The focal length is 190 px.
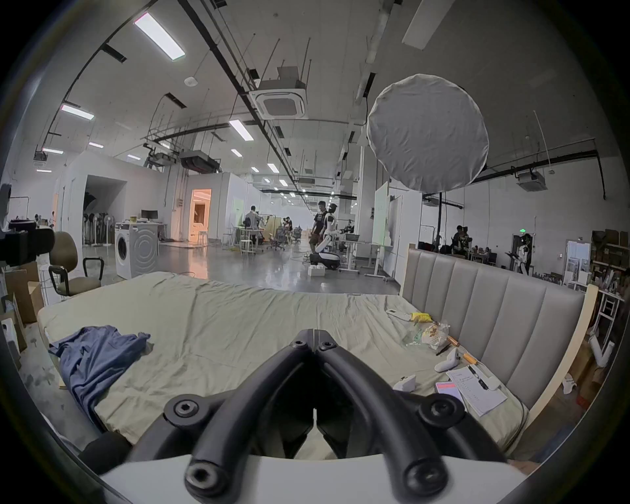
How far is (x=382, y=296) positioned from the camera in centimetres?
121.8

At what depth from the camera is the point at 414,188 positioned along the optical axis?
121.8cm

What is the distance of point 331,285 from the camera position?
124.79 inches

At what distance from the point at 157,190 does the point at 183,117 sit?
124.89 inches

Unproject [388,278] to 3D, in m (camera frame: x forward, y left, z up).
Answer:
(3.702, -1.528, -0.560)

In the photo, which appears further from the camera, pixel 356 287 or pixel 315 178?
pixel 315 178

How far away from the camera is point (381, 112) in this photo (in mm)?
955

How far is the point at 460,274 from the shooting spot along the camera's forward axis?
0.662m

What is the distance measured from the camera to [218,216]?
678.7cm

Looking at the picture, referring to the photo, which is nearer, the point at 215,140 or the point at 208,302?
the point at 208,302

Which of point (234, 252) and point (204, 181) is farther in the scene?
point (204, 181)

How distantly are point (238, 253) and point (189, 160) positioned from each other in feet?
13.898

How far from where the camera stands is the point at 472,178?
2.837 feet

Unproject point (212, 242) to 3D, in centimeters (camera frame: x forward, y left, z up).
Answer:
(677.4, 416.0, 39.5)

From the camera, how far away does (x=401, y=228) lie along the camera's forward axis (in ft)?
10.981

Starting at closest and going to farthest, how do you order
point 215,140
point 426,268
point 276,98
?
1. point 426,268
2. point 276,98
3. point 215,140

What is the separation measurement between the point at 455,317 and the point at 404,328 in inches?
9.76

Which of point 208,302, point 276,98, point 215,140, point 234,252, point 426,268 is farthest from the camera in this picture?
point 215,140

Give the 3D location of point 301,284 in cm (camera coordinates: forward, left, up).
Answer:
(310.6, 24.1, -54.9)

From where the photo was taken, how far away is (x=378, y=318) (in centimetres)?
87.8

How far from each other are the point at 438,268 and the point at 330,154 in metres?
8.365

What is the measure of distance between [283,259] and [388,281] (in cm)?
292.7

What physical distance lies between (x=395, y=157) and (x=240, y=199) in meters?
7.579
